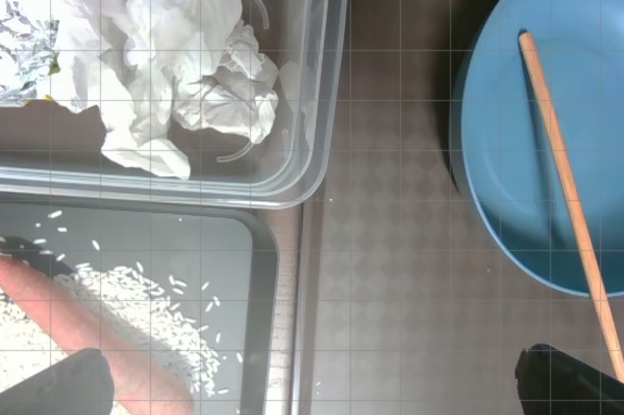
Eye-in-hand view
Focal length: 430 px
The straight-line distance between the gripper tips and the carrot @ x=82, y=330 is 17 centimeters.
